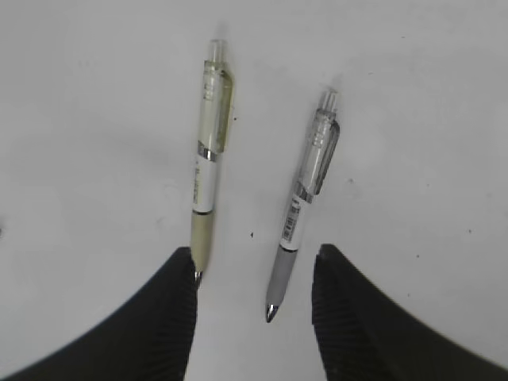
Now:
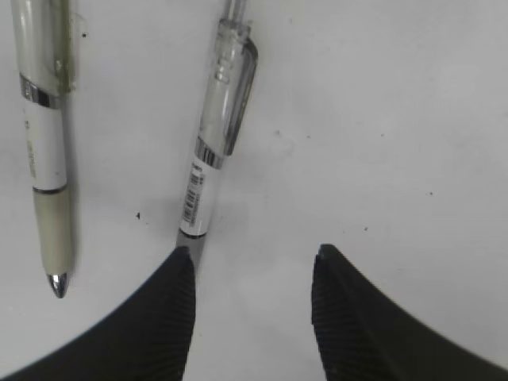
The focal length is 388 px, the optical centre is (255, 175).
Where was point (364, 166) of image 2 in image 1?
[414, 207]
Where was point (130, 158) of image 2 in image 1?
[252, 194]
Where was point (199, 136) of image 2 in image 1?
[298, 181]
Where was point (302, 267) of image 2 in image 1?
hidden
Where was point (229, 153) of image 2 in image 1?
[317, 193]
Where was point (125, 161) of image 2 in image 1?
[248, 196]
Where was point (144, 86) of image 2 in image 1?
[265, 148]
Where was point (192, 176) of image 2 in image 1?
[292, 207]
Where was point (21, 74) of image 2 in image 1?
[199, 141]
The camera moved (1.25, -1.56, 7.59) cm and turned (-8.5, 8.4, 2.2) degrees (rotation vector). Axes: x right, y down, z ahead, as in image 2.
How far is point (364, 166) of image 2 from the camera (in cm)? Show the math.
In image 1: (414, 207)
Lens distortion: small
Corrected for the turn = (414, 207) rotated by (8.5, -8.4, -2.2) degrees = (351, 144)
Shift in y = 144 - 166 = -22 px
Pixels from centre = 144 - 175 = -31 px
Depth = (focal length · move down - pixels from centre · move ahead) / shift = (388 · (-1.56) - (-31) · 7.59) / (-22) = (-605.28 - (-235.29)) / (-22) = -369.99 / (-22) = 16.8 cm
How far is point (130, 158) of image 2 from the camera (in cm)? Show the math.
In image 1: (252, 194)
Lens distortion: small
Corrected for the turn = (252, 194) rotated by (8.5, -8.4, -2.2) degrees = (194, 137)
Shift in x = 194 - 130 = 64 px
Pixels from centre = 194 - 255 = -61 px
Depth = (focal length · move right - pixels from centre · move ahead) / shift = (388 · 1.25 - (-61) · 7.59) / 64 = (485 - (-462.99)) / 64 = 947.99 / 64 = 14.8 cm
